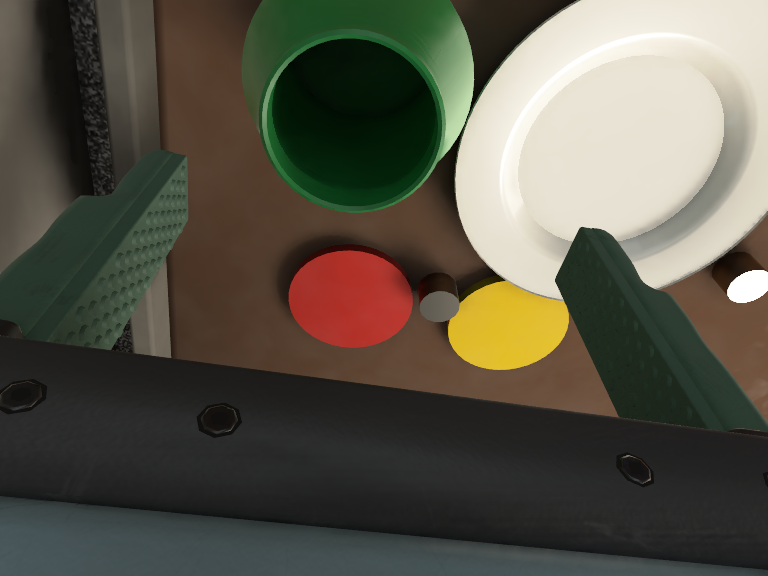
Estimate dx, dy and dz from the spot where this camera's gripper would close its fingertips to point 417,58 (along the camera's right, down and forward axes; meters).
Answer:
(0.009, -0.049, 0.005)

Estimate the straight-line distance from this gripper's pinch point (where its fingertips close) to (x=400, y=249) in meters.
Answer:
0.213

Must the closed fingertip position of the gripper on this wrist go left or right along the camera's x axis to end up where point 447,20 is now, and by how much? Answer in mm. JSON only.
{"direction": "right", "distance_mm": 21}

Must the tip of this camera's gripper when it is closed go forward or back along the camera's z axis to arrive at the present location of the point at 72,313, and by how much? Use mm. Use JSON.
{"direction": "back", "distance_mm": 65}

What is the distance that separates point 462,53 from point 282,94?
10.1cm

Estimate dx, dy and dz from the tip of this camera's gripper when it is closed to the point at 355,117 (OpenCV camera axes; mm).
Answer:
(-17, -78, 148)

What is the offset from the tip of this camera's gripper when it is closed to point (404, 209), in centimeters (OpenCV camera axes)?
(1.3, -3.3, 19.3)

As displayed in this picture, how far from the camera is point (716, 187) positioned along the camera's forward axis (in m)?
0.324

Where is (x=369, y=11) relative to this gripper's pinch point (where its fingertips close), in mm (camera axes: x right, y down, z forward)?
(-5, -67, 11)

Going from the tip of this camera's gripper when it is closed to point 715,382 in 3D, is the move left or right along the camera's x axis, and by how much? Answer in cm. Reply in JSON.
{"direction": "right", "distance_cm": 6.5}

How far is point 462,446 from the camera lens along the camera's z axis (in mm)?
63

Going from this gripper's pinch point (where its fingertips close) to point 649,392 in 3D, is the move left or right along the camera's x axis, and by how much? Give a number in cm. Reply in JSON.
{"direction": "right", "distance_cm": 5.5}

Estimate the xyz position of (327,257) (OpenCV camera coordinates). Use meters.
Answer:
(-0.038, -0.021, 0.358)

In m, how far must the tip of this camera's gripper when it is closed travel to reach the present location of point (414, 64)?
0.049

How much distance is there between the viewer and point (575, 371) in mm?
436

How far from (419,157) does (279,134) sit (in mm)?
62

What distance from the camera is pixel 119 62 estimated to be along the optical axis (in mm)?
792

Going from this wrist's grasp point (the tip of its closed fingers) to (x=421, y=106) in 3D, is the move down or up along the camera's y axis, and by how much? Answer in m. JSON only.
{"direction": "up", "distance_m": 0.077}

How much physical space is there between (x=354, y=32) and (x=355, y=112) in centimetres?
15.2

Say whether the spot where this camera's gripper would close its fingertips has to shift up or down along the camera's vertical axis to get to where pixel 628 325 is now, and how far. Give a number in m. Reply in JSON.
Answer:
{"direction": "down", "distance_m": 0.028}
